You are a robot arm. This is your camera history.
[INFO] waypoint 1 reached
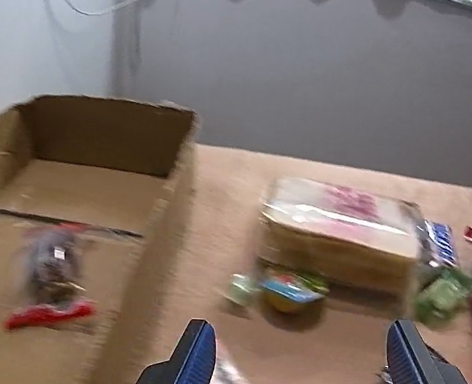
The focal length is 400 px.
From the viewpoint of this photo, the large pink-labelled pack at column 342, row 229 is 9 inches away.
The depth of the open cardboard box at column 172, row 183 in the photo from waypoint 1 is 9 inches.
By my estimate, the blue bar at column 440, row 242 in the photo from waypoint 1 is 11 inches from the camera.
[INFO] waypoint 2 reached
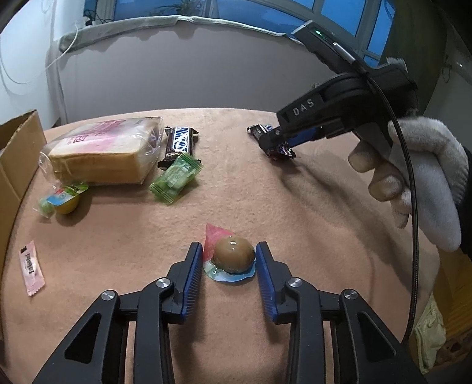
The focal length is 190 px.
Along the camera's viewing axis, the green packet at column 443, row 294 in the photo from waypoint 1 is 9 inches out.
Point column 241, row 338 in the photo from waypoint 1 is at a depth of 8 inches.
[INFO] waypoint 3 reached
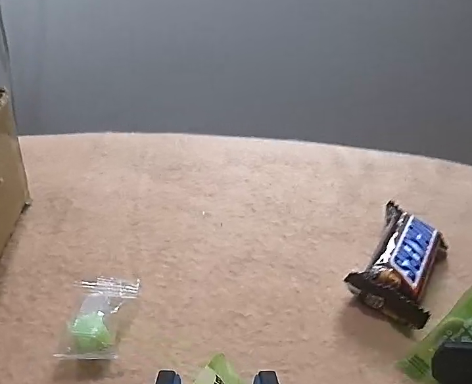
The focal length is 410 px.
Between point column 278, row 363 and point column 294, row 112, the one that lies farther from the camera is point column 294, row 112.
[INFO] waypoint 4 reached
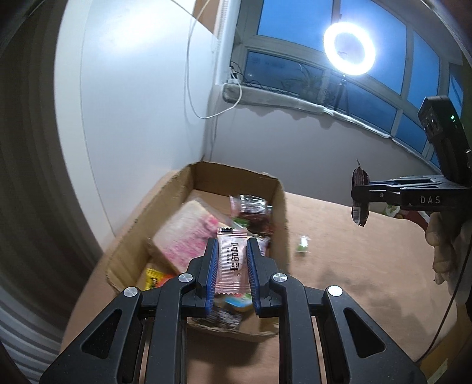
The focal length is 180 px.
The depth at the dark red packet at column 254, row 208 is 11 inches.
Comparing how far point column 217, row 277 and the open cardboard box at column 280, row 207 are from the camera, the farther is the open cardboard box at column 280, row 207.
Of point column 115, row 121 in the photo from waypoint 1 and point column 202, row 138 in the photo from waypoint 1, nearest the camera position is point column 115, row 121 in the photo from waypoint 1.
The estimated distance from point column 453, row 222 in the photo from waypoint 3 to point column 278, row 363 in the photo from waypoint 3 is 6 inches.
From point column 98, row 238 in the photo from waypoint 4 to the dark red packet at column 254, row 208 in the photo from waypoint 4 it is 9 inches.
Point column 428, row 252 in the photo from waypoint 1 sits 10 inches from the camera.
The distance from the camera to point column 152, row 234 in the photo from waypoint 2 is 5 inches.
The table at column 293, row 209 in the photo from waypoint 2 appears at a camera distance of 7 inches.
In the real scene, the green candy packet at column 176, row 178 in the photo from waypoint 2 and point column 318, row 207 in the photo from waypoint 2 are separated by 6 inches, point to point.
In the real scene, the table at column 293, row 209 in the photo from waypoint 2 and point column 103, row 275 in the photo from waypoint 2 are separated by 7 inches, point to point.
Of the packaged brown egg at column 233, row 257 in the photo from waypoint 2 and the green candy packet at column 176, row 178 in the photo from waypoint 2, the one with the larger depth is the green candy packet.
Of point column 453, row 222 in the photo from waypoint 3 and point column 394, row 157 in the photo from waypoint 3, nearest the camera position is point column 453, row 222 in the photo from waypoint 3.
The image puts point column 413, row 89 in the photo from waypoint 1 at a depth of 29 inches.
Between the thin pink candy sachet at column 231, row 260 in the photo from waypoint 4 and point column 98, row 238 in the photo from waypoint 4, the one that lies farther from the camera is point column 98, row 238 in the photo from waypoint 4.
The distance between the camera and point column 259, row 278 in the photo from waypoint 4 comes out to 3 inches.
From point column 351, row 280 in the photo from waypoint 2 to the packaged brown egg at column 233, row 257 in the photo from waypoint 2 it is 4 inches.
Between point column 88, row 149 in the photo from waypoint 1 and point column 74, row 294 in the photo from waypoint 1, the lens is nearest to point column 74, row 294 in the photo from waypoint 1.
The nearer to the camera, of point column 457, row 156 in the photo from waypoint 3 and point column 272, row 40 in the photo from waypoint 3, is point column 272, row 40 in the photo from waypoint 3.
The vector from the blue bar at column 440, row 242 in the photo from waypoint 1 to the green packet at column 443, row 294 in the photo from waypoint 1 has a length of 2 inches.
